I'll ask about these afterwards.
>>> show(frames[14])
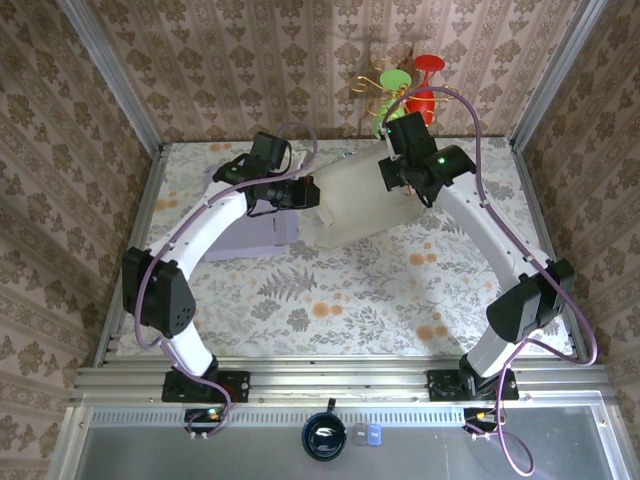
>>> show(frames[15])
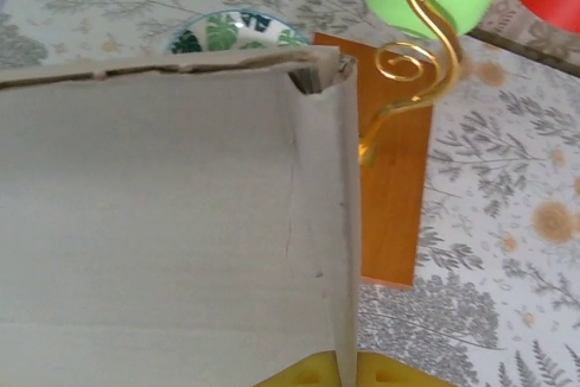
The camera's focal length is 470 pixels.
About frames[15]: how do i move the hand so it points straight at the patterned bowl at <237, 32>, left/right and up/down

left 83 mm / up 37 mm

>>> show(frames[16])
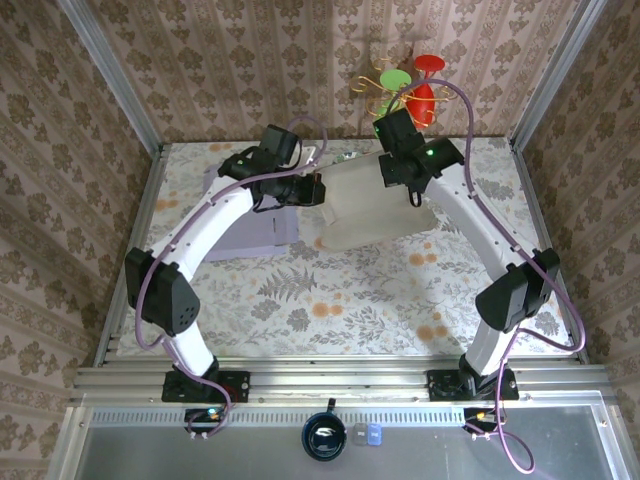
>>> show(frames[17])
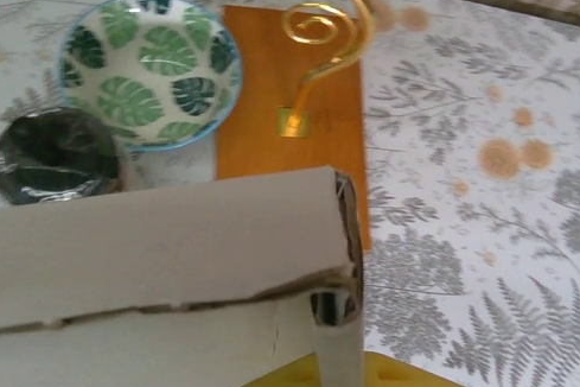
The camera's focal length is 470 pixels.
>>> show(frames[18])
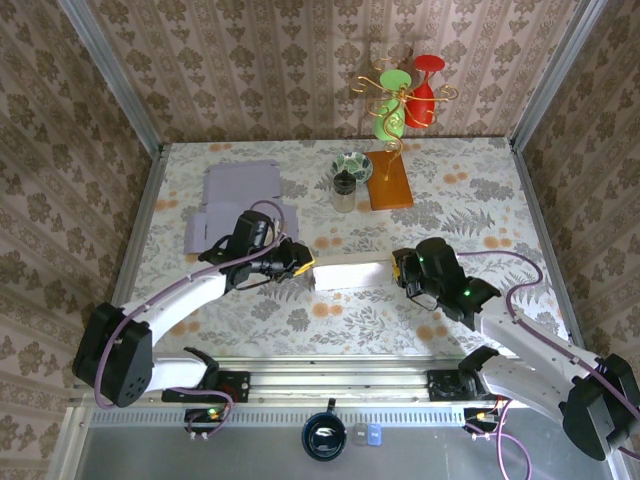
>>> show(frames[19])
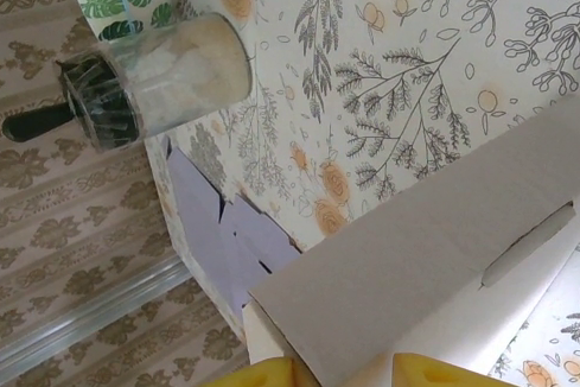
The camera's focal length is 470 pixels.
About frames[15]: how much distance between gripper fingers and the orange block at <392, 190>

approx. 300 mm

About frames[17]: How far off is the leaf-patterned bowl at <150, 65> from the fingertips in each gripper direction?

left 152 mm / up 14 mm / forward 311 mm

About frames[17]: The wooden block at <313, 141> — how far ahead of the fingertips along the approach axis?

approx. 291 mm

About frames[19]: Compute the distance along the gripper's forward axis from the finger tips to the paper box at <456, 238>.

approx. 26 mm

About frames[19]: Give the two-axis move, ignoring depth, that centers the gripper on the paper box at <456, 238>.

right 26 mm / up 17 mm

